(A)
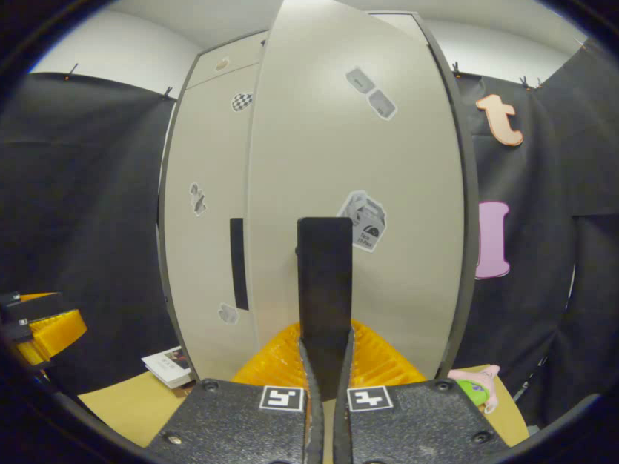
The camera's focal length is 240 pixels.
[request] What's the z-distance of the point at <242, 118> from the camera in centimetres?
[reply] ~33.7 cm
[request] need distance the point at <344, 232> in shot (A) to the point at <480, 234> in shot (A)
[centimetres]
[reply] ~80.4 cm
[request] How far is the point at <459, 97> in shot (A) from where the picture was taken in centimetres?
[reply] ~22.2 cm
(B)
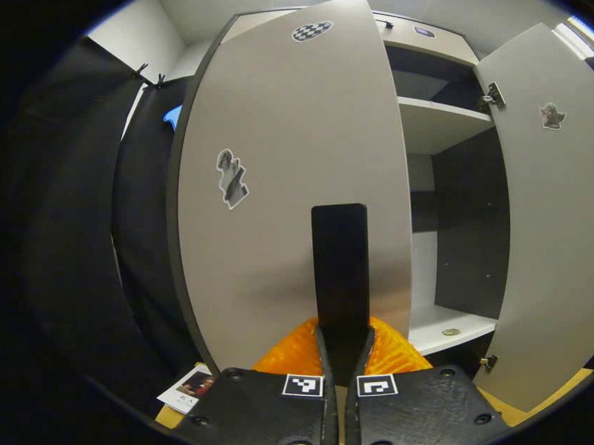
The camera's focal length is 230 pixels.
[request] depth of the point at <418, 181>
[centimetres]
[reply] ~46.1 cm
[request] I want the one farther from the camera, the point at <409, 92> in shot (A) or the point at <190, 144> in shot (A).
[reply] the point at <190, 144> in shot (A)
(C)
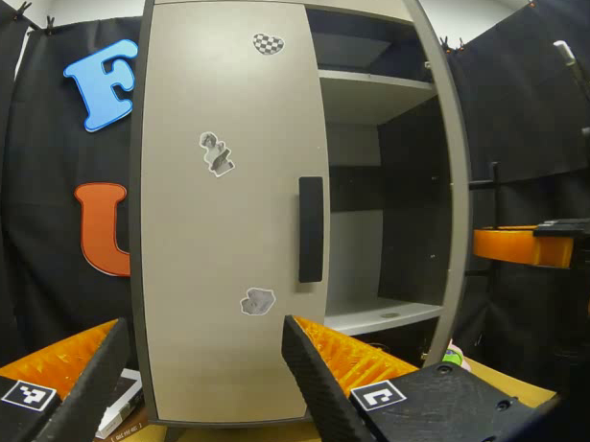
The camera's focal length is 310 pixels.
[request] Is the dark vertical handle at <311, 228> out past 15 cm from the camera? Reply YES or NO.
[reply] YES
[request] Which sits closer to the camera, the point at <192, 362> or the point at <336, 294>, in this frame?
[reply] the point at <192, 362>
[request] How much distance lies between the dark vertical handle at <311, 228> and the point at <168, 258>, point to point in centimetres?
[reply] ~17.6 cm
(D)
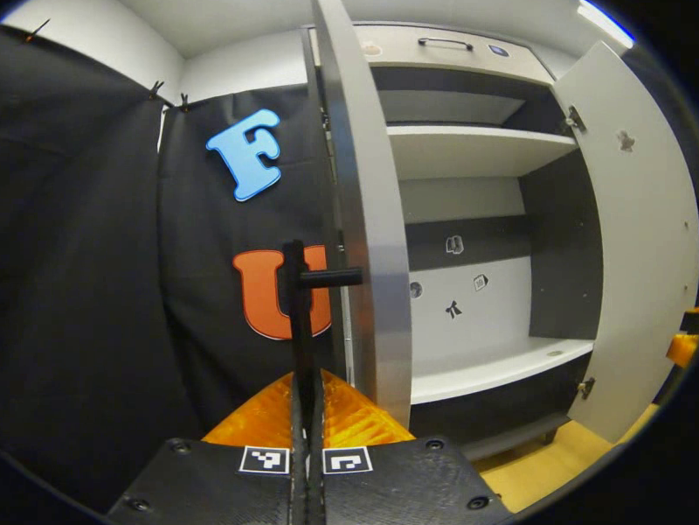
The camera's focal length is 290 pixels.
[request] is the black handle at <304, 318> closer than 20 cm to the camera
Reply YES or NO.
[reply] YES
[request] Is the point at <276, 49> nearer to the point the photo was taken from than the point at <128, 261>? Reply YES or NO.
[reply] NO
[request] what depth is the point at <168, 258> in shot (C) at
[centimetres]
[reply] ~34.8 cm
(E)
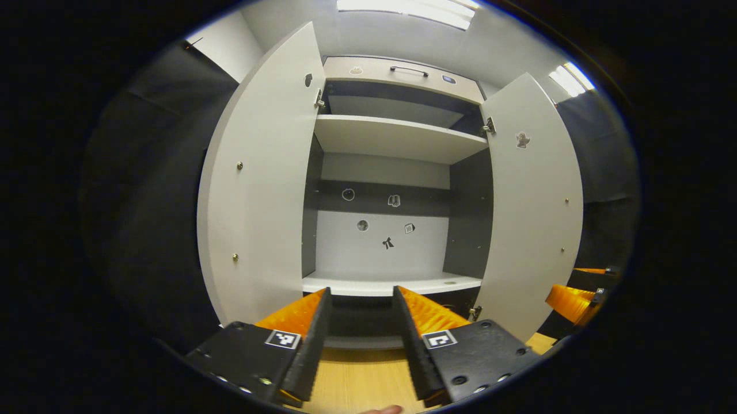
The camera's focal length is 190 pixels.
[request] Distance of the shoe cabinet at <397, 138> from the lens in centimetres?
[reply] ~43.2 cm
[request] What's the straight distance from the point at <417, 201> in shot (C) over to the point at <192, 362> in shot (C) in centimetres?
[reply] ~50.5 cm
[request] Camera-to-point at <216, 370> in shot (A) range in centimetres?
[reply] ~40.8 cm
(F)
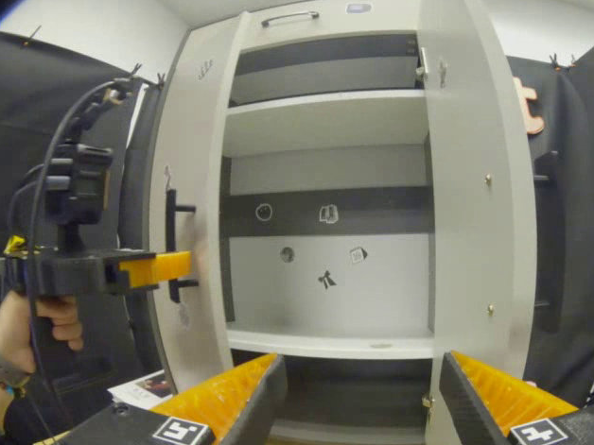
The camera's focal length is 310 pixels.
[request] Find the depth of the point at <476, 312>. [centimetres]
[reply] ~19.2 cm
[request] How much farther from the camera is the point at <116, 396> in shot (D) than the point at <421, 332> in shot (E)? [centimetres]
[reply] 32.7 cm
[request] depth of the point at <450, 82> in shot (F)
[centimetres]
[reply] ~24.1 cm
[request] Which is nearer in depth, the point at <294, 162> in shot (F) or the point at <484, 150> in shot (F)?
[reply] the point at <484, 150> in shot (F)
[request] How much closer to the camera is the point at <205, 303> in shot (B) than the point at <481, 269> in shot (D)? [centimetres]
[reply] 36.7 cm
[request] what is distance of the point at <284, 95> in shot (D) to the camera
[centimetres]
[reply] ~78.7 cm
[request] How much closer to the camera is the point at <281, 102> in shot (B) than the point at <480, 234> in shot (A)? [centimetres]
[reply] 45.9 cm
